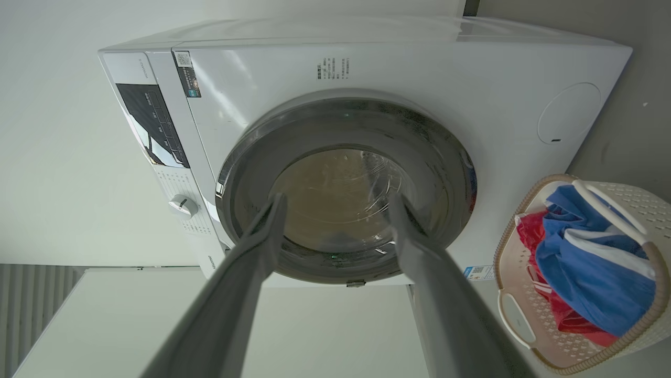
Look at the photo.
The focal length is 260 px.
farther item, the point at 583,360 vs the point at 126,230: the point at 126,230
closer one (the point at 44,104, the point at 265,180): the point at 265,180
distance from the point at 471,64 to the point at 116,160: 1392 mm
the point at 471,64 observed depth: 380 mm
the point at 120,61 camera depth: 372 mm
